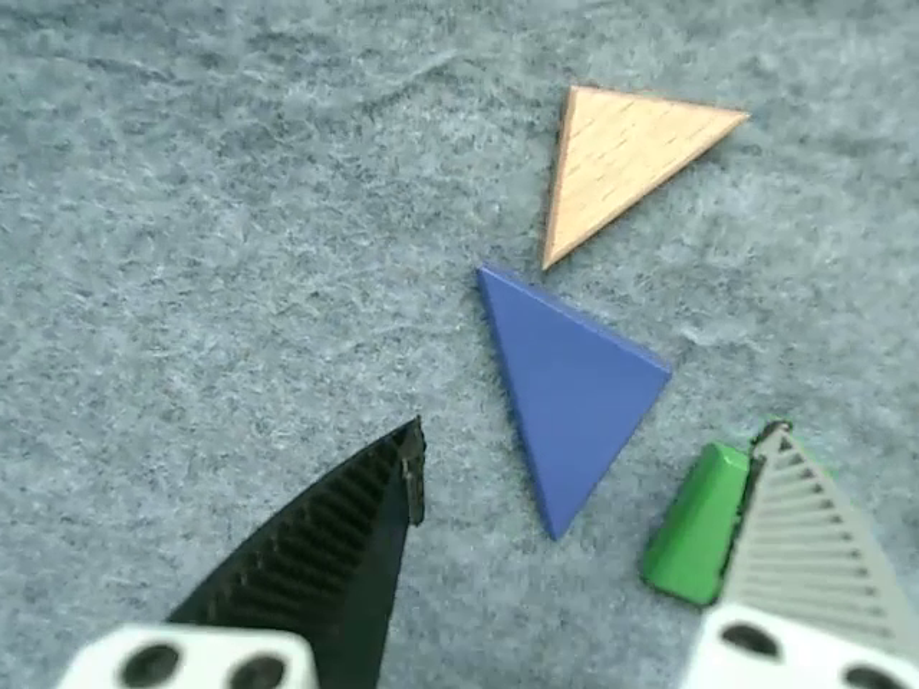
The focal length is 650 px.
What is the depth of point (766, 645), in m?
0.07
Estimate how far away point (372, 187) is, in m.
0.13
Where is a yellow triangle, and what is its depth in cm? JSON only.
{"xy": [623, 144], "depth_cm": 12.2}
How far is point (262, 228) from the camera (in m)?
0.14
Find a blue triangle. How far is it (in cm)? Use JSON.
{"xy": [582, 383], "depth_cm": 13.6}
